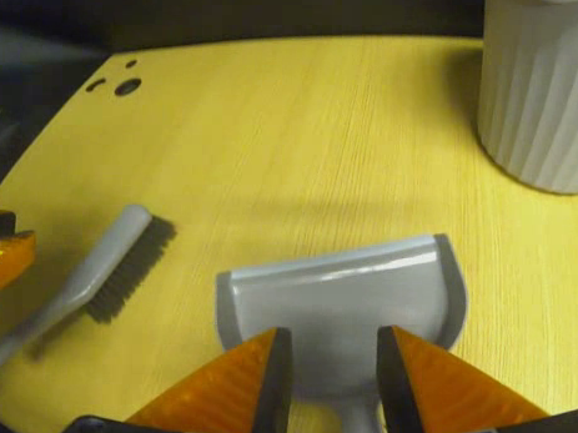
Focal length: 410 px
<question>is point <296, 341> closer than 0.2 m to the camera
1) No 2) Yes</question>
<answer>1</answer>
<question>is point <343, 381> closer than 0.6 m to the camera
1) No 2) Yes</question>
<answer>2</answer>
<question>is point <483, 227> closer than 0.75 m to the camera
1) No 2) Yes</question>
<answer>2</answer>
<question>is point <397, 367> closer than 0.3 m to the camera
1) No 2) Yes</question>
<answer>2</answer>
